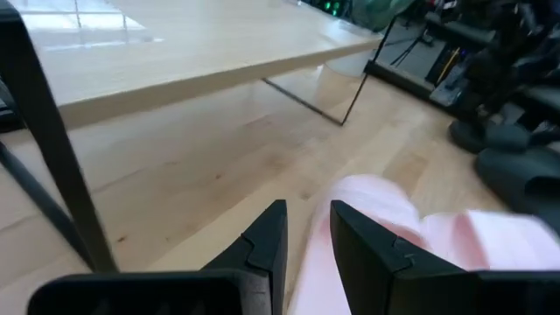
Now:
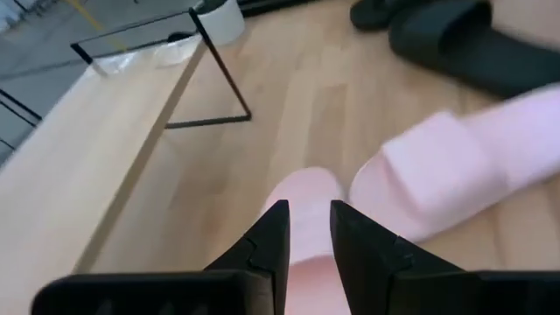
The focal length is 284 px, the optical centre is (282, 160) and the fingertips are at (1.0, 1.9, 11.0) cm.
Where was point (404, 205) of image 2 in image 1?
[472, 256]
